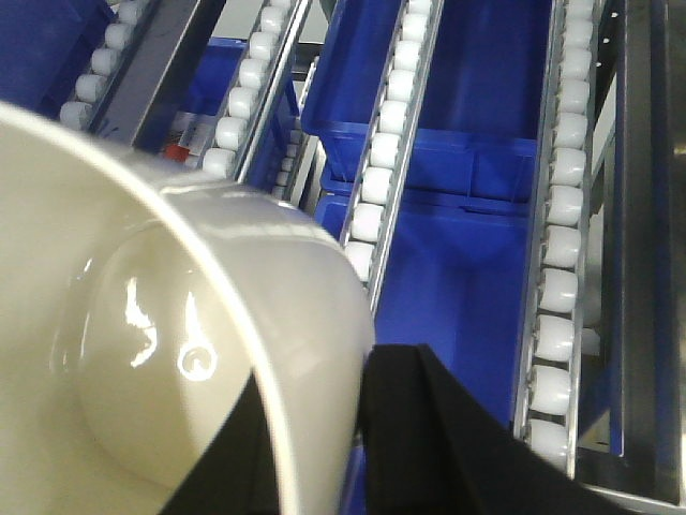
In this image, the depth of the white bin @ (x=162, y=355) is roughly 16.9 centimeters.
The white bin @ (x=162, y=355) and pixel (x=95, y=201) sit about 5.3 centimeters from each other.
Pixel (x=402, y=174) sits 45.9 centimeters from the camera.
The roller rails @ (x=391, y=129) is at a depth of 47.3 centimeters.
The roller rails @ (x=391, y=129) lies at a distance from pixel (x=371, y=37) of about 45.6 centimeters.
The range from the camera to pixel (x=123, y=432) is 16.8 centimeters.
